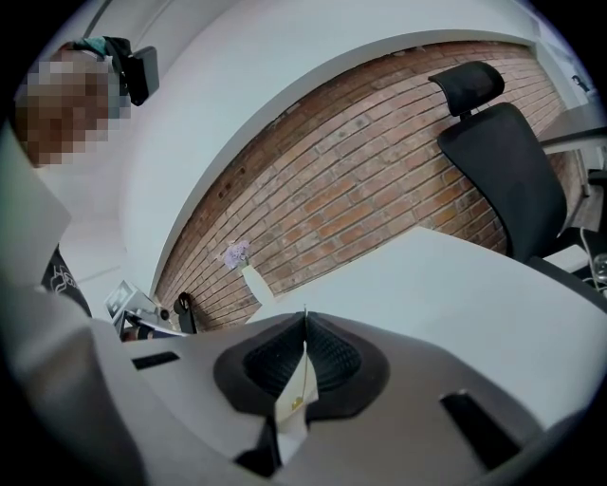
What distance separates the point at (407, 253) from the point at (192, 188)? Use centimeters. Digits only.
96.0

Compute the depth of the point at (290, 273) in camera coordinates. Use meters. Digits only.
0.700

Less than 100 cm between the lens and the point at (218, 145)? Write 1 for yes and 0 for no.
1

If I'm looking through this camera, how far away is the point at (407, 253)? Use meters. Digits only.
0.361

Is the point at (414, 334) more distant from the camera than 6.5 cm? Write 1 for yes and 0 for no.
1

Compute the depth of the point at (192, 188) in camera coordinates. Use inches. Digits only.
23.6

